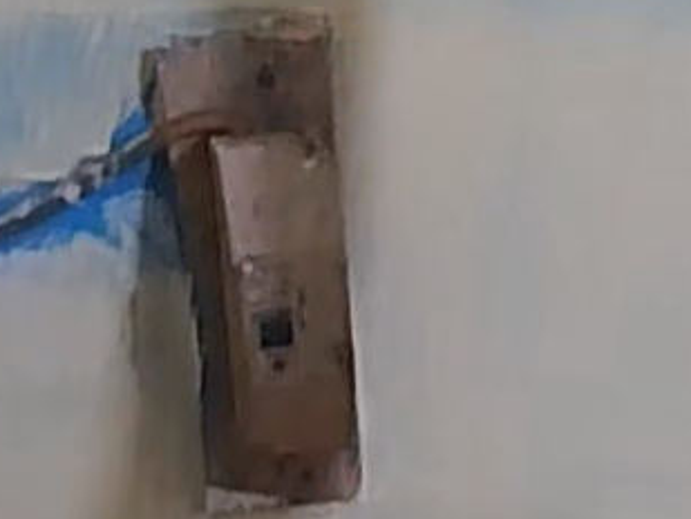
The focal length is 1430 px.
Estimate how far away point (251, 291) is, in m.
0.490
